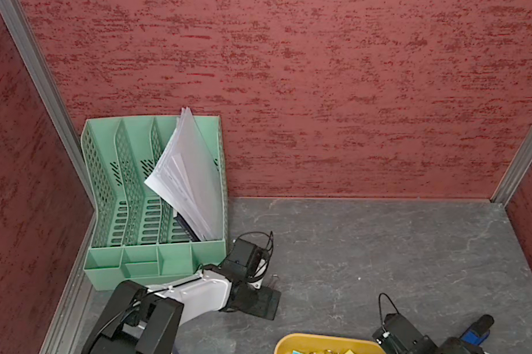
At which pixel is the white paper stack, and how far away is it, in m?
(189, 176), 0.961 m
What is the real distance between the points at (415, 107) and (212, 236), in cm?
59.8
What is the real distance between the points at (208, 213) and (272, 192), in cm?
25.4
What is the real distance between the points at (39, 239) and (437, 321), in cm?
95.7
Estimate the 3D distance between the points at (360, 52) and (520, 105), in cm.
43.5
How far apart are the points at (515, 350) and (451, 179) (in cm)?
50.4
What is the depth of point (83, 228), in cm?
120.1
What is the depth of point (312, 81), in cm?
97.6
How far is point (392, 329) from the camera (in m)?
0.665
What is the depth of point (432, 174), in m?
1.204
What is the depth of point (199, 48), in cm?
92.0
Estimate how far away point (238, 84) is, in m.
0.980
